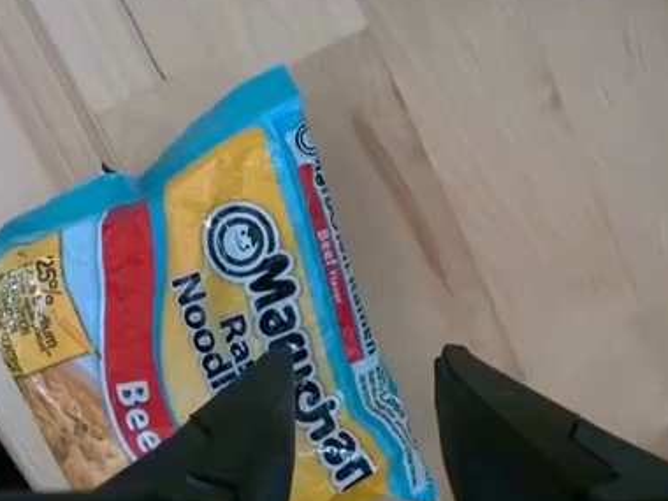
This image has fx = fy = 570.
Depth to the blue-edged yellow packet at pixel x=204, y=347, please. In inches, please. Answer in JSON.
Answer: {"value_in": 6.2}
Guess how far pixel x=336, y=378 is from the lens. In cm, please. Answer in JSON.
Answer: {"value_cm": 18.0}
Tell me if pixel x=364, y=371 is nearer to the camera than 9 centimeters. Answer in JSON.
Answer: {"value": false}
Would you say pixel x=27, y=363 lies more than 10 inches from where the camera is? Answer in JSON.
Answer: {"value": false}
